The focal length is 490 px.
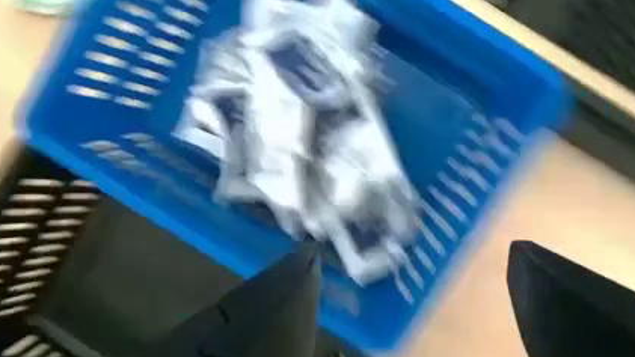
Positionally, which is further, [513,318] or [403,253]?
[513,318]

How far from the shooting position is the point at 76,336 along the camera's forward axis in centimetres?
23.9

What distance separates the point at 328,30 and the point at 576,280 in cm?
13.9

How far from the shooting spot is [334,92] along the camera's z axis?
18.3cm

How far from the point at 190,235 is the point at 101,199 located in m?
0.082

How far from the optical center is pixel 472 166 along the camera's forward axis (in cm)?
18.1

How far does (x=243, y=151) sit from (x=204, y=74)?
1.76 inches

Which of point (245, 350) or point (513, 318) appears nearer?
point (245, 350)

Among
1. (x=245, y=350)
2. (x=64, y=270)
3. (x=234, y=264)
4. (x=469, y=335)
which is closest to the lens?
(x=245, y=350)

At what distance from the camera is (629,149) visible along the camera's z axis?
18.2 cm

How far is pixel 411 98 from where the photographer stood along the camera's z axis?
20.4 cm

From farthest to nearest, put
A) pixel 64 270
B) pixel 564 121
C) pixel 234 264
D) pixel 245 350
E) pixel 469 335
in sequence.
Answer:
pixel 64 270 > pixel 469 335 > pixel 564 121 > pixel 234 264 > pixel 245 350

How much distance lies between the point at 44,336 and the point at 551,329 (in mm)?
232

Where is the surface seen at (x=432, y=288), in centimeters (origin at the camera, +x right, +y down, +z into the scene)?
(3.9, 3.8, 16.4)

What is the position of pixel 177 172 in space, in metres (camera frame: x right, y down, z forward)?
(-0.056, -0.002, 0.204)

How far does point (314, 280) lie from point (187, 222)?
0.296ft

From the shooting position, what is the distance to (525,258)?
92 mm

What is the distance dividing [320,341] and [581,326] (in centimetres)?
16.1

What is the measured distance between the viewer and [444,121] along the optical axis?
20.2 centimetres

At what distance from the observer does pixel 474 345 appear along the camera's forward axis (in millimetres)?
212

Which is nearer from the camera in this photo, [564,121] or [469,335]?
[564,121]

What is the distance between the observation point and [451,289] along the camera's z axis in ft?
0.696

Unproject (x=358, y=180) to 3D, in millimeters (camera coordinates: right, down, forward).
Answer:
(15, 1, 179)
